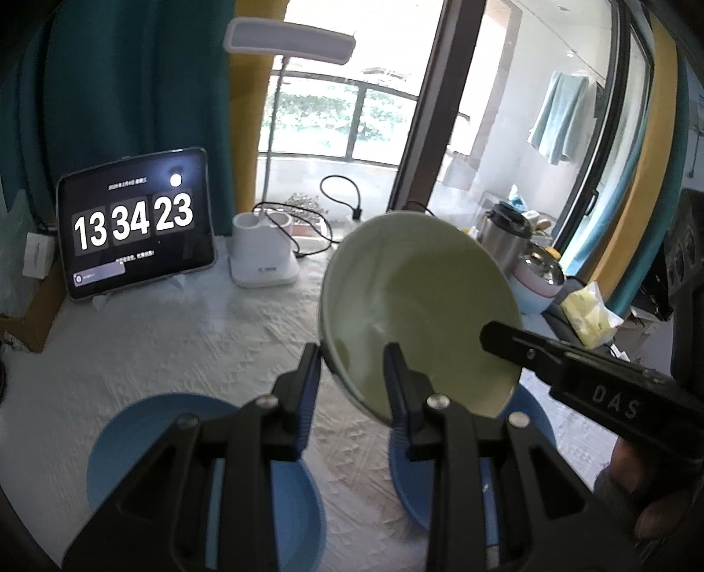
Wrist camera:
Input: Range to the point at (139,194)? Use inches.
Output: The depth is 10.6 inches.
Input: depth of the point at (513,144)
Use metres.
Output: Maybe 1.895 metres.
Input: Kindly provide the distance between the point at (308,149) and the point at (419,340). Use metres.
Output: That's roughly 1.944 metres.
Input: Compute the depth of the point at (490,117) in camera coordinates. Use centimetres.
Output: The point at (490,117) sits about 171.2 centimetres away.
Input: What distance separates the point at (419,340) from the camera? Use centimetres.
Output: Maybe 17.0 centimetres.
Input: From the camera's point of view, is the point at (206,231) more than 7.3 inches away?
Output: Yes.
